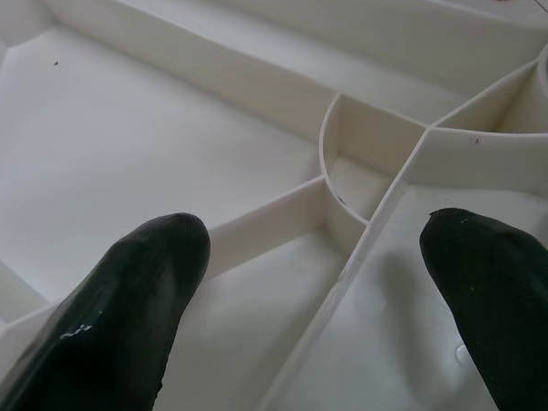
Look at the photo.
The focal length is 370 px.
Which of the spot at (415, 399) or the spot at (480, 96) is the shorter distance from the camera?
the spot at (415, 399)

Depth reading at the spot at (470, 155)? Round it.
4 inches

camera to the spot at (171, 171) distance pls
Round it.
6 inches

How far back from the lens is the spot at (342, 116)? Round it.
5 inches

